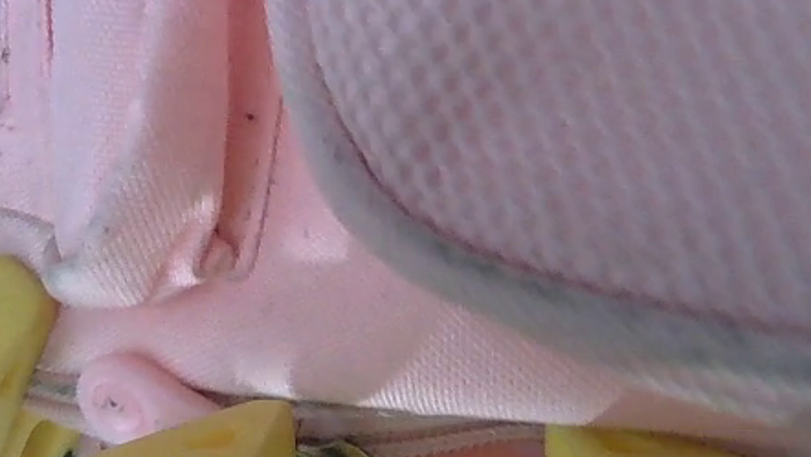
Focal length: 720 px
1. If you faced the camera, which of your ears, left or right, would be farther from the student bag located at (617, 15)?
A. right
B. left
A
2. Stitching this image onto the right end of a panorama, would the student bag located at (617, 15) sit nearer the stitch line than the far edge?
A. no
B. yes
A
